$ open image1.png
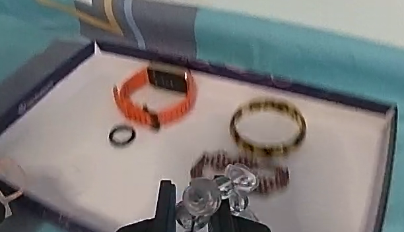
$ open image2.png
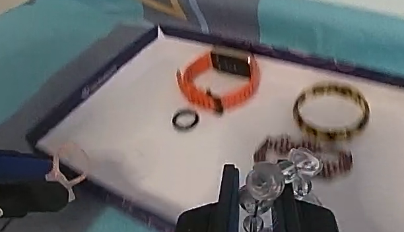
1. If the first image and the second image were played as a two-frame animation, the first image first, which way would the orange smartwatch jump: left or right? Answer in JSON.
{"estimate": "right"}
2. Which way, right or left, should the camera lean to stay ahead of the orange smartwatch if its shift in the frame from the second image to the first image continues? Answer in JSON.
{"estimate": "left"}
